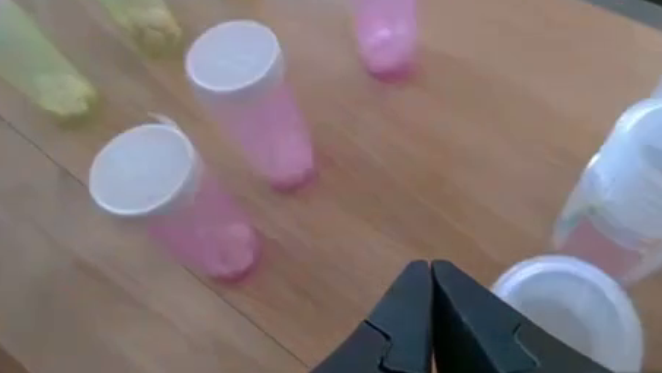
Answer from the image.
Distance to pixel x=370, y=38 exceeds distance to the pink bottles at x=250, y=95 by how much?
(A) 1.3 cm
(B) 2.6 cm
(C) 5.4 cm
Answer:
C
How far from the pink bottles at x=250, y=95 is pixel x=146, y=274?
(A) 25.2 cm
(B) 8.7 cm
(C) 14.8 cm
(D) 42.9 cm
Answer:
A
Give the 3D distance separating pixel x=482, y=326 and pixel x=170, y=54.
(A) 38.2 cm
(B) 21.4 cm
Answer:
B
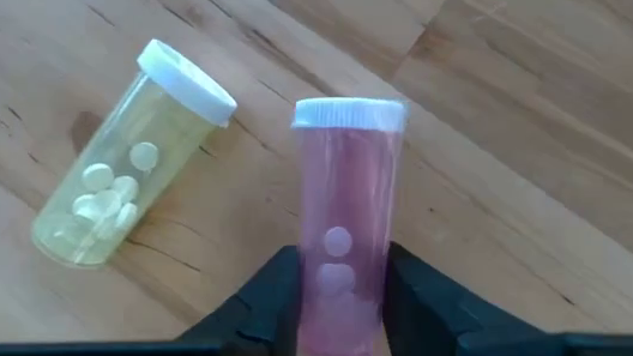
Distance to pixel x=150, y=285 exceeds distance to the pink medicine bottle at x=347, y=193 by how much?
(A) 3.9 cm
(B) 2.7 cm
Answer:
B
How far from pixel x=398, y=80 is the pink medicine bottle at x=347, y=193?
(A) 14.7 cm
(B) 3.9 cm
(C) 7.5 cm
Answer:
B
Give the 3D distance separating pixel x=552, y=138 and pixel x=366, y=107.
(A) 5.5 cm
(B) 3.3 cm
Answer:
A
